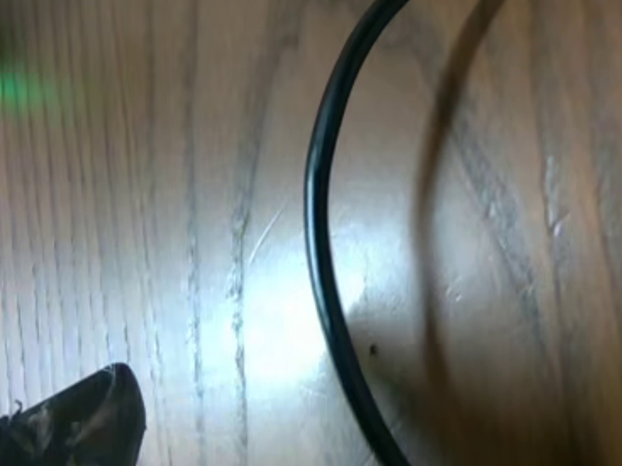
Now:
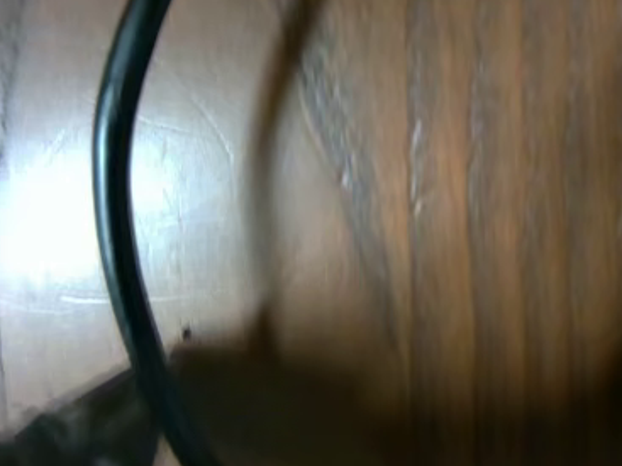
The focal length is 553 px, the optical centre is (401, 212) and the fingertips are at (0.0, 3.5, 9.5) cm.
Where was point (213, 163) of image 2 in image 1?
[389, 210]
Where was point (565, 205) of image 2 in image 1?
out of view
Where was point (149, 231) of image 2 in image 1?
[345, 268]
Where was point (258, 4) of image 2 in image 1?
[417, 87]
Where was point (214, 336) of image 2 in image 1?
[394, 351]
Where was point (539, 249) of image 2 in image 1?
out of view
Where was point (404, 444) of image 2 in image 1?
[563, 451]
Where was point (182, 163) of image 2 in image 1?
[366, 213]
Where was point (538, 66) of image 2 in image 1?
out of view
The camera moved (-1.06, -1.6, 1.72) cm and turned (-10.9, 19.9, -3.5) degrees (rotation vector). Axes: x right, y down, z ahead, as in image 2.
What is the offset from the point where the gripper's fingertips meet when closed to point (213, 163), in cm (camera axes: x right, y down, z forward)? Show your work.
In image 1: (389, 210)
Lens distortion: small
Corrected for the turn = (389, 210) rotated by (10.9, -19.9, 3.5) degrees = (188, 91)
Disparity in y = 91 − 163 = -72 px
Pixels from centre = 91 − 212 = -121 px
Depth = (focal length × move down − pixels from centre × move ahead) / disparity = (553 × (-1.6) − (-121) × 1.72) / (-72) = (-884.8 − (-208.12)) / (-72) = -676.68 / (-72) = 9.4 cm
Right of the camera = (x − centre x) × depth / focal length = (213 − 401) × 9.4 / 553 = -3.2 cm
Down from the camera = (y − centre y) × depth / focal length = (163 − 212) × 9.4 / 553 = -0.8 cm
Offset = (right, down, depth) − fingertips = (-3.2, -0.8, 9.4) − (0.0, 3.5, 9.5) = (-3.2, -4.3, -0.1) cm
Between the fingers? no
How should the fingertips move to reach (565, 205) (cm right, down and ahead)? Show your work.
In image 1: out of view, so can't triangulate
Depth ≈ 9.3 cm
Right of the camera = (x − centre x) × depth / focal length = (565 − 401) × 9.3 / 553 = 2.8 cm
Down from the camera = (y − centre y) × depth / focal length = (205 − 212) × 9.3 / 553 = -0.1 cm
Offset = (right, down, depth) − fingertips = (2.8, -0.1, 9.3) − (0.0, 3.5, 9.5) = (2.8, -3.6, -0.2) cm
Between the fingers? no
